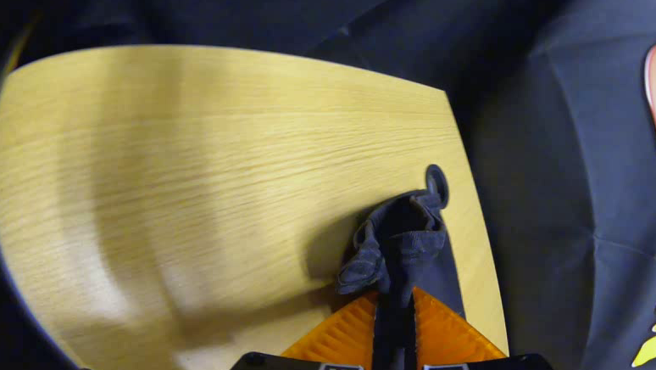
If you measured from the camera, would the spot at pixel (608, 176) or the spot at pixel (562, 240) be closer?
Answer:
spot at pixel (608, 176)
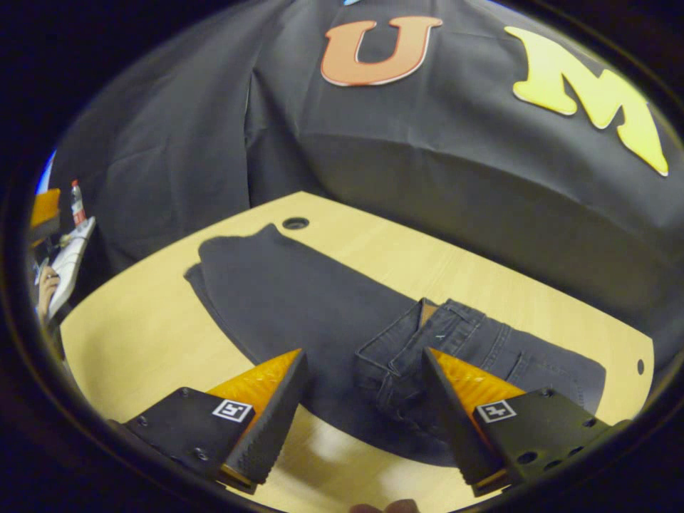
If you measured from the camera, would the spot at pixel (292, 184) or the spot at pixel (311, 234) be closer?
Answer:
spot at pixel (311, 234)
